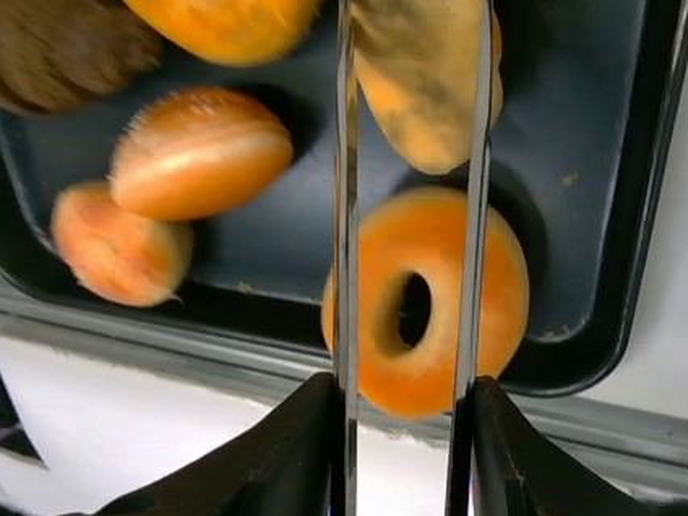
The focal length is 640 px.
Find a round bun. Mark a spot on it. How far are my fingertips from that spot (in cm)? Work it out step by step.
Where the fingertips would meet: pixel (403, 388), depth ≈ 14.9 cm
Round bun: pixel (206, 148), depth ≈ 24.2 cm
Forward = object depth - fingertip depth = 24.2 - 14.9 = 9.3 cm
Right of the fingertips ≈ -7.9 cm
Down from the fingertips ≈ -8.0 cm
Straight-line distance = √(forward² + right² + down²) = √(9.3² + (-7.9)² + (-8.0)²) = 14.6 cm
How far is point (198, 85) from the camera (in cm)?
28.0
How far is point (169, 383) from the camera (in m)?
0.381
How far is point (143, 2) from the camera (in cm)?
22.8
